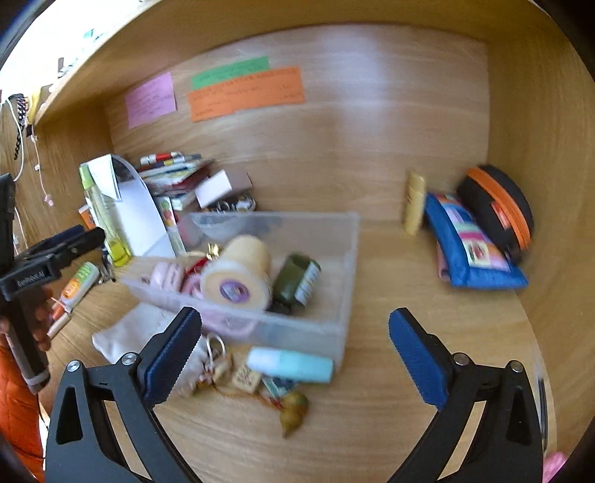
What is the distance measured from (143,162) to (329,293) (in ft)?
1.364

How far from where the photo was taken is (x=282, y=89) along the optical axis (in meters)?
0.299

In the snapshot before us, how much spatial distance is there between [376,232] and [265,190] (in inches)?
8.21

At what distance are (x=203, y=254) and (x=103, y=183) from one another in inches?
8.78

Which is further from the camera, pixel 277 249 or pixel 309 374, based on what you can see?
pixel 277 249

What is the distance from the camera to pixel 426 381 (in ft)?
0.202

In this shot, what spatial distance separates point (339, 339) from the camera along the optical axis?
0.485ft

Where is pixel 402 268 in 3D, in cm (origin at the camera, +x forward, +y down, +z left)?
(29.0, 2.9, -14.9)

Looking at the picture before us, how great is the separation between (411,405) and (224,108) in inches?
18.66

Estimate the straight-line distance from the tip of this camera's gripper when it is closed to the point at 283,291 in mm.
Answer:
101

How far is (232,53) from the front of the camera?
26.6 cm

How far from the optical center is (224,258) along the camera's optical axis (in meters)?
0.193

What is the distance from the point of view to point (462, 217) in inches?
9.87

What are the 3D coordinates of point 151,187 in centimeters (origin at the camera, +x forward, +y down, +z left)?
(31.5, -9.8, 23.2)

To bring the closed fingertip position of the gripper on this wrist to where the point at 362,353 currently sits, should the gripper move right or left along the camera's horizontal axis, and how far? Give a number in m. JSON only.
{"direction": "right", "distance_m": 0.065}

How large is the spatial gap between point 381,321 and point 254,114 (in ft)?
1.169

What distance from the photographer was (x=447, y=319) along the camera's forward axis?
20.9cm

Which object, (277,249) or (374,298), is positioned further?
(277,249)

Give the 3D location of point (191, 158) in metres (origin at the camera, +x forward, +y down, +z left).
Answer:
(0.363, -0.159, 0.184)

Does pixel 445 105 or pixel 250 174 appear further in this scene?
pixel 250 174

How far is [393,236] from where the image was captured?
0.353 m

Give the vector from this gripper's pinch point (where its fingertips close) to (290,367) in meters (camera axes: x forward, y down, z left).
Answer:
(0.041, 0.062, 0.004)

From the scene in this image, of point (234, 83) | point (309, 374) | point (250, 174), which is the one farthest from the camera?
point (250, 174)

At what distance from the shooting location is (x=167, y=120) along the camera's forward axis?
353mm

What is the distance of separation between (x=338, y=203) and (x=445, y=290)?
231mm

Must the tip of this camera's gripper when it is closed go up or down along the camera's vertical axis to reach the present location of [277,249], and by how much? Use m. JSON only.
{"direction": "up", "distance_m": 0.033}

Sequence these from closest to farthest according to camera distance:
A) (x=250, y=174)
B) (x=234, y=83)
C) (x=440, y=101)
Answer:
(x=440, y=101)
(x=234, y=83)
(x=250, y=174)
